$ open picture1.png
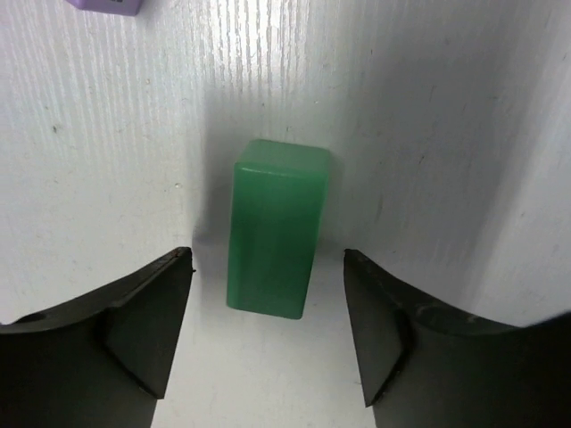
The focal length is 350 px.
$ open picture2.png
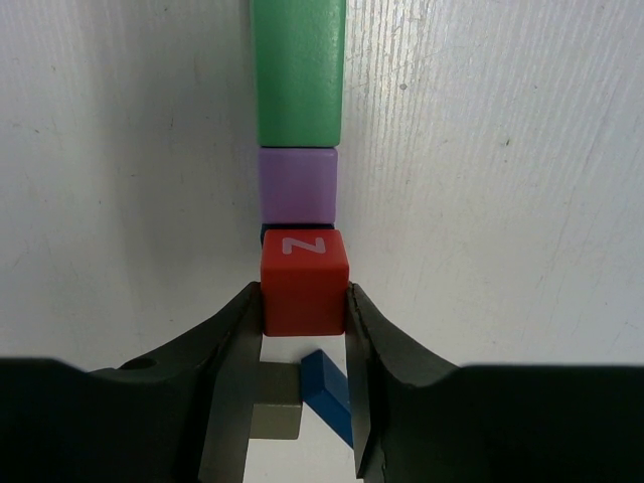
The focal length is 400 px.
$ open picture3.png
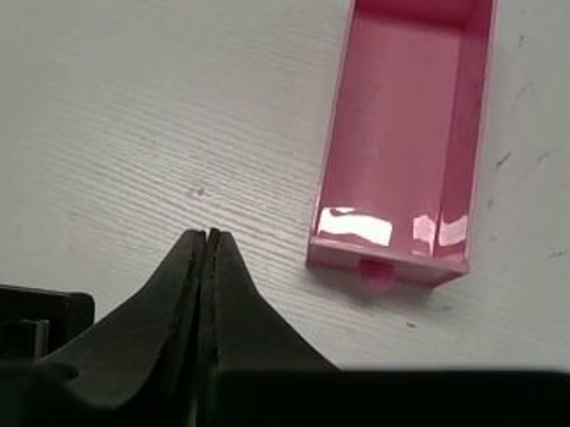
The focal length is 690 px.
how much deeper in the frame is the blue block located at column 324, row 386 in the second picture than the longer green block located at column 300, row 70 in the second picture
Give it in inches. 2.9
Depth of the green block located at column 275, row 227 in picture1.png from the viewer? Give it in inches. 4.5
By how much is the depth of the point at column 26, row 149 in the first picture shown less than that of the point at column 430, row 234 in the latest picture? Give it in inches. 9.9
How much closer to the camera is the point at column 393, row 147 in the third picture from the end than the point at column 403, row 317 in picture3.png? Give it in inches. 10.2
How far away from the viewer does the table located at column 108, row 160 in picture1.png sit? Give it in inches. 5.7
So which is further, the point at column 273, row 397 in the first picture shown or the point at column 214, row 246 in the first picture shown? point at column 273, row 397 in the first picture shown
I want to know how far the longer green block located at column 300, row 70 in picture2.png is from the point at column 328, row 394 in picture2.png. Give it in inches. 6.0
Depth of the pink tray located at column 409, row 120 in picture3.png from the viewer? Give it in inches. 16.2
